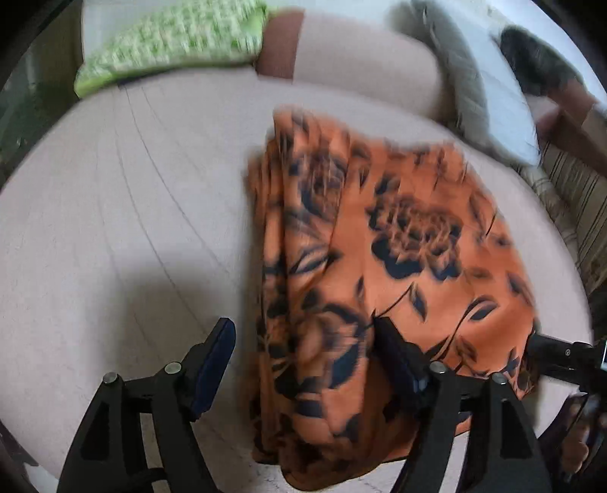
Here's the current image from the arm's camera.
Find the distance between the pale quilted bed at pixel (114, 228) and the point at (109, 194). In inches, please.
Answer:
2.1
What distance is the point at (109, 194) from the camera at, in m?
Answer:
0.170
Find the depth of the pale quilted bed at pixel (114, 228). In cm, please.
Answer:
15.3
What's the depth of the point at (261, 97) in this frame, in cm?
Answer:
33.3
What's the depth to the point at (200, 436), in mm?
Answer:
95
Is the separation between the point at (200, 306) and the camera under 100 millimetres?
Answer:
nope
